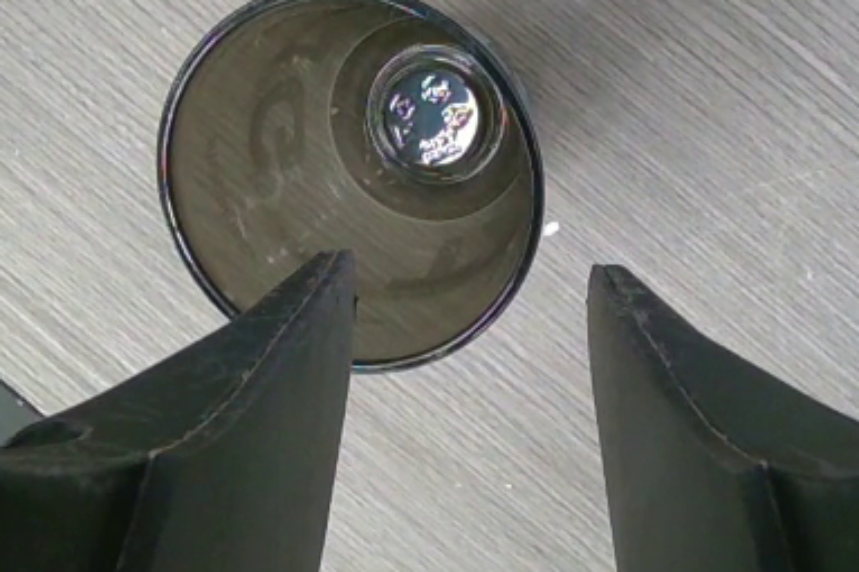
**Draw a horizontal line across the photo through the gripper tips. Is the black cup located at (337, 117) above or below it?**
above

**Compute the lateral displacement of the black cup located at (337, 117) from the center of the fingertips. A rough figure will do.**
4 centimeters left

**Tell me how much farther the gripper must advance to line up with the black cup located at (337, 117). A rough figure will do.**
10 centimeters

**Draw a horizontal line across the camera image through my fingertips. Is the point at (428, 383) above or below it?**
below

